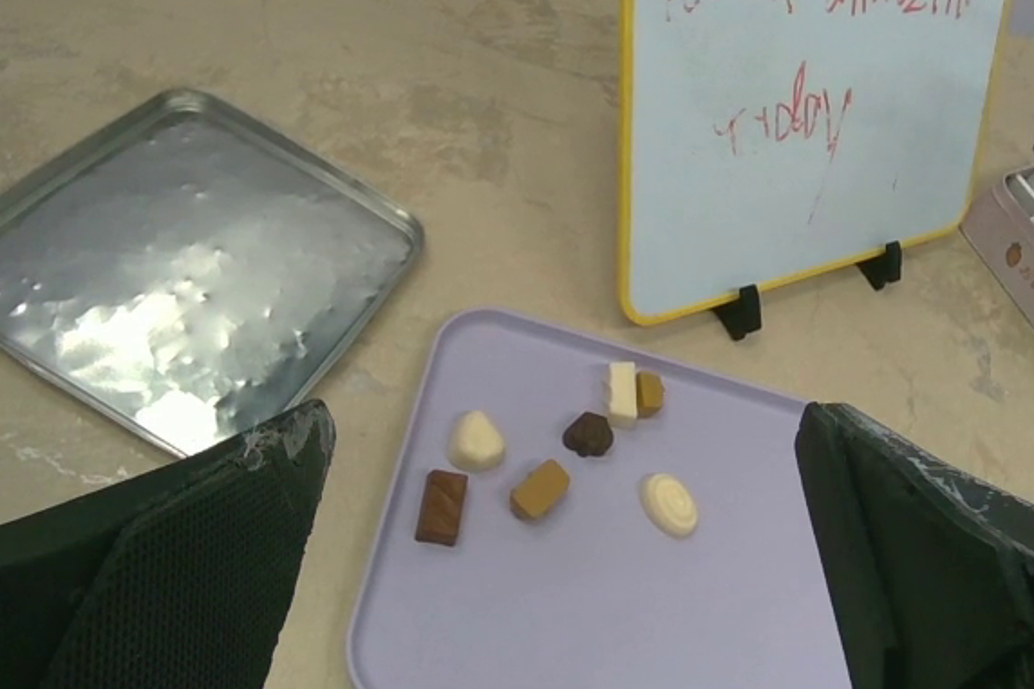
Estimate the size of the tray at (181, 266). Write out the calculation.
Physical size ≈ 19.0 cm
Edges: (38, 170), (330, 364)
Size in the image = √((330 − 38)² + (364 − 170)²) = 351 px
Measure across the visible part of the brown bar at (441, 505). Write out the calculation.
Physical size ≈ 3.6 cm
Edges: (435, 544), (448, 471)
Size in the image = √((448 − 435)² + (544 − 471)²) = 74 px
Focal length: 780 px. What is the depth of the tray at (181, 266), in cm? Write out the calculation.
Distance = focal length × physical size ÷ size in the image = 780 × 19.0 ÷ 351 = 42.2 cm
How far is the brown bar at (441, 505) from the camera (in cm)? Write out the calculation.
Distance = focal length × physical size ÷ size in the image = 780 × 3.6 ÷ 74 = 37.9 cm
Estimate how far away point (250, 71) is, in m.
0.506
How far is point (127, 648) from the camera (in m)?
0.085
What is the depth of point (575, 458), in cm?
44.3
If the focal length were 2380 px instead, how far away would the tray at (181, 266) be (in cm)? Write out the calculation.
Distance = focal length × physical size ÷ size in the image = 2380 × 19.0 ÷ 351 = 128.8 cm
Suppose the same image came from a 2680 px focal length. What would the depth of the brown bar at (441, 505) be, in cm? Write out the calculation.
Distance = focal length × physical size ÷ size in the image = 2680 × 3.6 ÷ 74 = 130.4 cm
